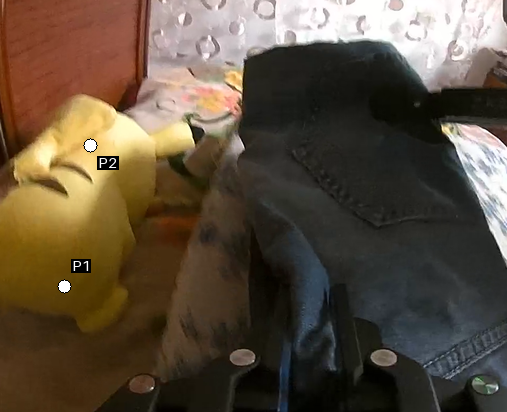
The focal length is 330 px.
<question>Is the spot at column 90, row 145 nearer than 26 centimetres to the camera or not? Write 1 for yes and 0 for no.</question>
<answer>0</answer>
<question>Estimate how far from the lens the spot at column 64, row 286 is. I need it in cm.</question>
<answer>31.9 centimetres.</answer>
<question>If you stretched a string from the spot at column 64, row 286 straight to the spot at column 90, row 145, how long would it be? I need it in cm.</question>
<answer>20.2 centimetres.</answer>
